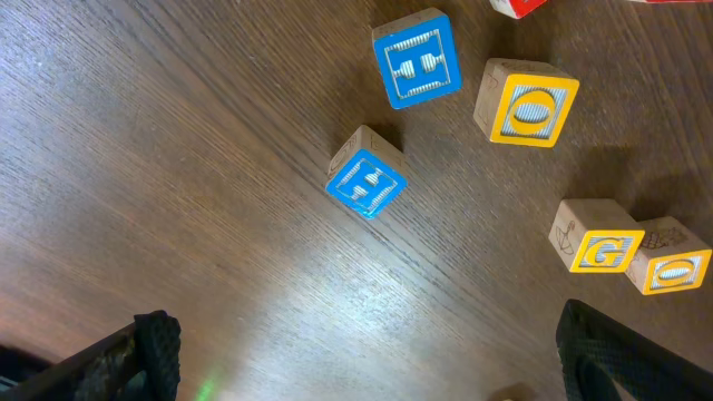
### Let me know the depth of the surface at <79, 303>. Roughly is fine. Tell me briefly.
I'd say 28 centimetres.

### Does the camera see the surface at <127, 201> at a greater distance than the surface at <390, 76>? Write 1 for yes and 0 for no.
1

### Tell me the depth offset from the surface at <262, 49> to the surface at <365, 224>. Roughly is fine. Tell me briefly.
Close to 5 centimetres.

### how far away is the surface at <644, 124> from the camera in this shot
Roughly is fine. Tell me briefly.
It's roughly 18 centimetres from the lens.

